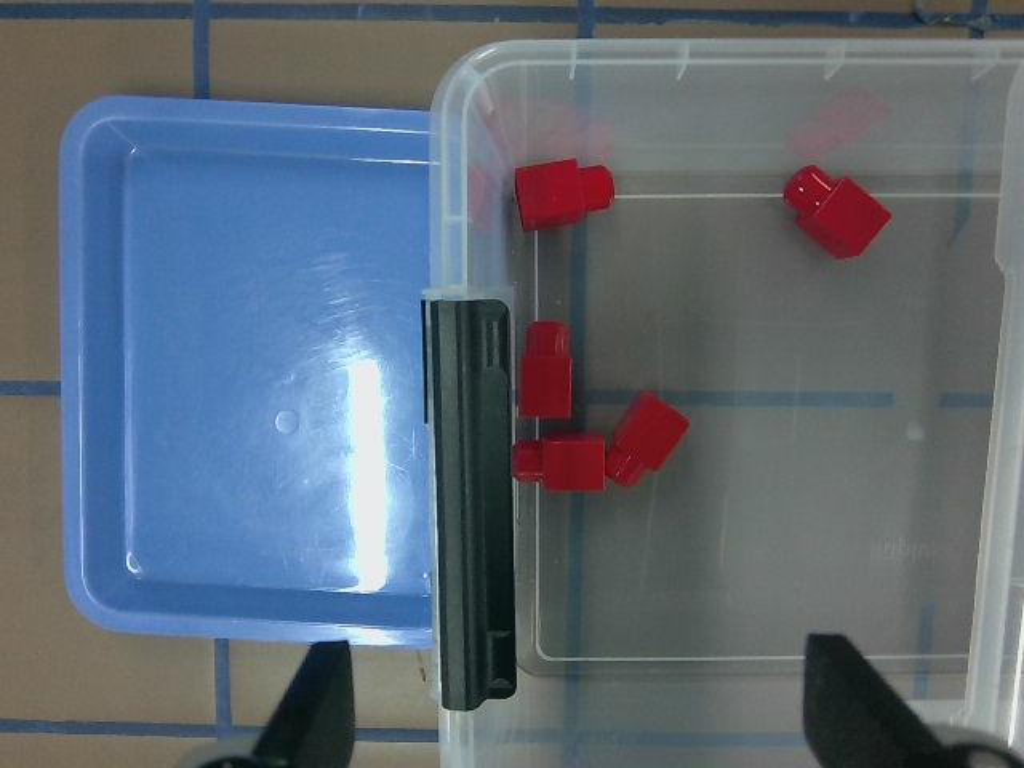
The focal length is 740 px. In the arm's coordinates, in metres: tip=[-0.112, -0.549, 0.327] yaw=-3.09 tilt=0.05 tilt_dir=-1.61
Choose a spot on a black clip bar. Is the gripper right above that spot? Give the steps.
Black clip bar: at (472, 498)
Going straight down, the gripper lands at: (539, 452)
Error right in the picture ≈ -0.031 m
Error up in the picture ≈ 0.004 m
Picture right, in the arm's axes = (cos(yaw), sin(yaw)) = (cos(-3.09), sin(-3.09)) = (-0.999, -0.052)
Picture up, in the arm's axes = (-sin(yaw), cos(yaw)) = (0.052, -0.999)
Move = error right × picture right + error up × picture up = -0.031 × (-0.999, -0.052) + 0.004 × (0.052, -0.999) = (0.031, -0.002) m
Target = tip + move = (-0.112, -0.549) + (0.031, -0.002) = (-0.081, -0.551) m
Length of the move = √(0.031² + (-0.002)²) = 0.031 m
Lined up (within 0.02 m)? 0.031 ≥ 0.02, so no
